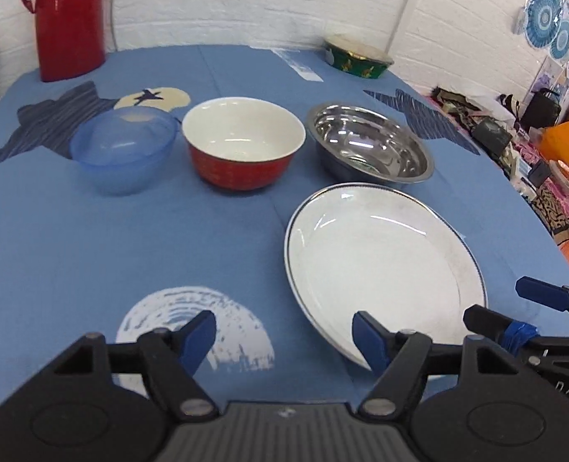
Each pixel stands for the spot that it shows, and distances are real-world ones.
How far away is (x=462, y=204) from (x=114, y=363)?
396 millimetres

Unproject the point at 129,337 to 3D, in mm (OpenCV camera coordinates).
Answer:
(-101, 68, 176)

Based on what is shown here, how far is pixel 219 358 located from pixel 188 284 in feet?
0.192

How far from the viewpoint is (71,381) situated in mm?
58

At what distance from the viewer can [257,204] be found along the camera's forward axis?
275mm

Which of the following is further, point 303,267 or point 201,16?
point 201,16

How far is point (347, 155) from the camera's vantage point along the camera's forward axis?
34.2 centimetres

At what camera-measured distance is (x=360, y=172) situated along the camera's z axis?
0.894ft

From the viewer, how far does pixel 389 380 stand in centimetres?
6.8

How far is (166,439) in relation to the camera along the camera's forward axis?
4.8 centimetres

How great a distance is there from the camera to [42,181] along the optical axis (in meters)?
0.242

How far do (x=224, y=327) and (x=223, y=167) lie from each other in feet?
0.391

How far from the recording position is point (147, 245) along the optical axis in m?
0.224

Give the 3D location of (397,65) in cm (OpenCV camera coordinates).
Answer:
(31.3, -46.9, 74.8)

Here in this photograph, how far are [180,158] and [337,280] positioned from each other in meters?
0.194

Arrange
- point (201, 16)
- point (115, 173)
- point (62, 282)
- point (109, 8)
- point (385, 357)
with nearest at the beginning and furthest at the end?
1. point (385, 357)
2. point (62, 282)
3. point (115, 173)
4. point (109, 8)
5. point (201, 16)

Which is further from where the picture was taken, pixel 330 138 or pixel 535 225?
pixel 535 225

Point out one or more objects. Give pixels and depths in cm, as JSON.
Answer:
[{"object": "blue tabletop", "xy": [71, 247], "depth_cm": 20.6}]
